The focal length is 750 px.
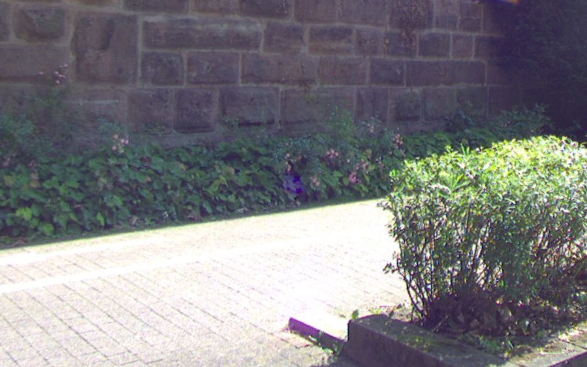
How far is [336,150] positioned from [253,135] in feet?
3.89

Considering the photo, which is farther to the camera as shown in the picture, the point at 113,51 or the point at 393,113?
the point at 393,113

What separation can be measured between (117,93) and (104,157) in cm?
130

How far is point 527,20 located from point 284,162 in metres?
5.54

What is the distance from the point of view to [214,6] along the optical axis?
802cm

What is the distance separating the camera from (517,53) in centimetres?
1109

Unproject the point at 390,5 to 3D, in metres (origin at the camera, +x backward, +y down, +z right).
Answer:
(-9.64, -2.24, 1.28)

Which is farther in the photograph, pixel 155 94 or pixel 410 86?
pixel 410 86

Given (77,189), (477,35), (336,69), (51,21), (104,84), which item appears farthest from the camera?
(477,35)

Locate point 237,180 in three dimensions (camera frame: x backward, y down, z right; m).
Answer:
(-6.88, -0.04, -0.49)

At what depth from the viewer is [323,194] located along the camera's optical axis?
7.28 meters

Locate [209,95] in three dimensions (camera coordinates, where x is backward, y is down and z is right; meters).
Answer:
(-8.14, -0.92, -0.90)

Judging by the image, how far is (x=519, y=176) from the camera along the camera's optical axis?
882 centimetres

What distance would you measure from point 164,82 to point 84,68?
2.84 feet

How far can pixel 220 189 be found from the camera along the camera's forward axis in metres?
6.79

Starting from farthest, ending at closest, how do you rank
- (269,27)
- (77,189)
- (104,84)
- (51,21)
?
(269,27) > (104,84) > (51,21) > (77,189)

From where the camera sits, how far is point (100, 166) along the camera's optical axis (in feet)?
20.7

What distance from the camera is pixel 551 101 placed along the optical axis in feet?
39.1

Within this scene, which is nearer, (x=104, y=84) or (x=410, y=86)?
(x=104, y=84)

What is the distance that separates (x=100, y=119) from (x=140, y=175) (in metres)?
0.66

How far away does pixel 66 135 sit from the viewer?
23.3ft

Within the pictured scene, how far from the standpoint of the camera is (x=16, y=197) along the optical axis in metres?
5.85

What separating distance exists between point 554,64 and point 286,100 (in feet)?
14.4
